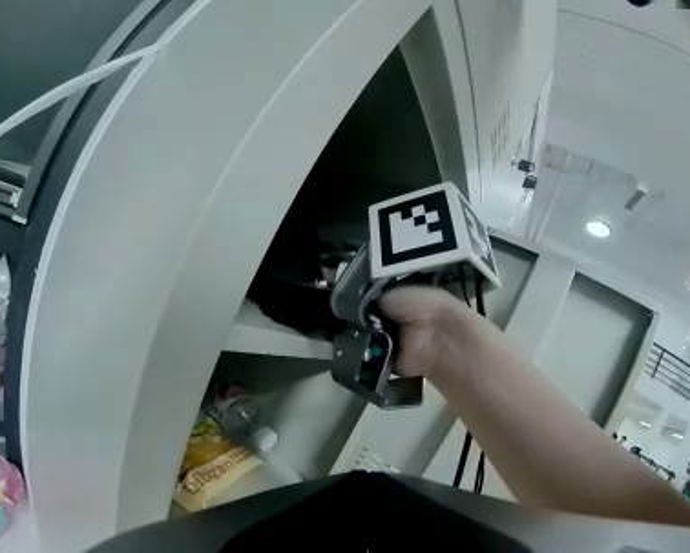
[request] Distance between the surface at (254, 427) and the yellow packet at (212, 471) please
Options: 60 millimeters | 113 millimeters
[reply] 113 millimeters
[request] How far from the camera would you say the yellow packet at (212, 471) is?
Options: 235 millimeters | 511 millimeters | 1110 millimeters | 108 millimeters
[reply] 235 millimeters
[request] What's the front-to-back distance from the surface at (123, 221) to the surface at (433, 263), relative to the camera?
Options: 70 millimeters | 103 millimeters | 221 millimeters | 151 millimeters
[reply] 103 millimeters
